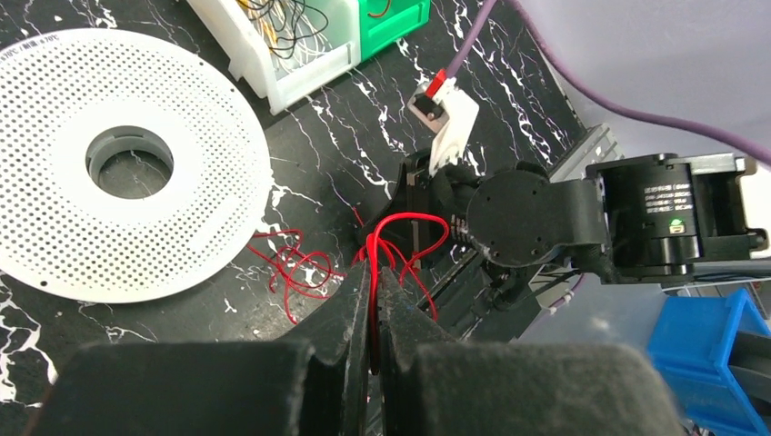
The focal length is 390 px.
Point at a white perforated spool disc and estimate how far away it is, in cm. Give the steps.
Pixel: (97, 247)
Edges: (135, 34), (135, 301)
Apparent span = 301 − 34 = 267 px
Physical span ≈ 19.6 cm
Distance from the camera = focal length × physical span ÷ apparent span = 390 × 19.6 ÷ 267 = 28.6 cm
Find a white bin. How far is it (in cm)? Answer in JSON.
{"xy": [276, 85], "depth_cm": 35.7}
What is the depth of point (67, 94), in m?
0.265
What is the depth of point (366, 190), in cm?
44.3
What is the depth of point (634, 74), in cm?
59.6
